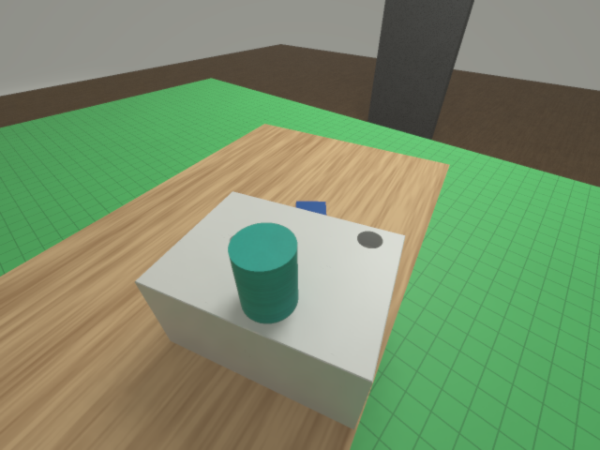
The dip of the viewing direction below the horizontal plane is 40°.
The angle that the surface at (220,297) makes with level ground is 0°.
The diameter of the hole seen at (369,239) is 0.7 in.
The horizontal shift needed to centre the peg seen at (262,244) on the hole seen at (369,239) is 3.2 in.
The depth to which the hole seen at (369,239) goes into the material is 0.6 in.
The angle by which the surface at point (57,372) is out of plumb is 90°.
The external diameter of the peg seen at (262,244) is 1.3 in.
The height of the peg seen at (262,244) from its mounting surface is 1.6 in.
